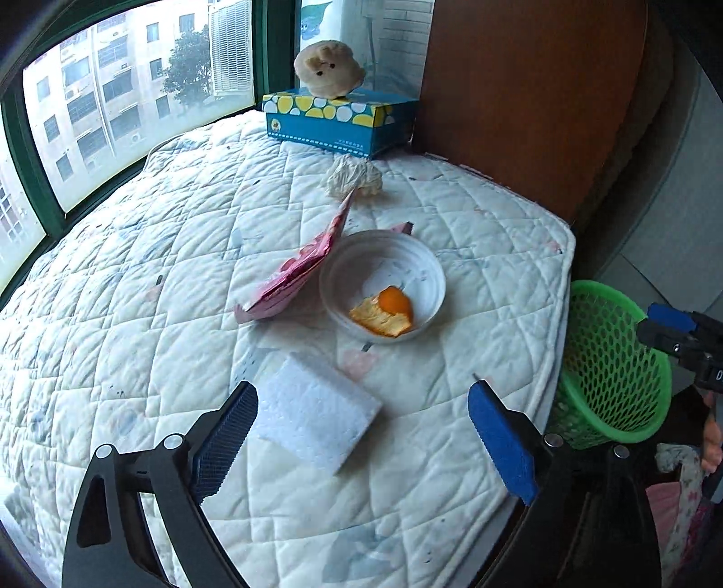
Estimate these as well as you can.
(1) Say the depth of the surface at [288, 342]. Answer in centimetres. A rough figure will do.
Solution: Roughly 20 cm from the viewpoint.
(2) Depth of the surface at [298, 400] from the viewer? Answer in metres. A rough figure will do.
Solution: Maybe 0.15 m.
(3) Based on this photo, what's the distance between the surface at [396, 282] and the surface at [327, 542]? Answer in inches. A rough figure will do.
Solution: I'd say 8 in.
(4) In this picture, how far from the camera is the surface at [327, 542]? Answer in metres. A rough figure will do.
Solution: Close to 0.12 m.
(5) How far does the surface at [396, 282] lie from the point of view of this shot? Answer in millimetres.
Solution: It's roughly 219 mm from the lens.
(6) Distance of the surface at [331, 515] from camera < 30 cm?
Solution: yep
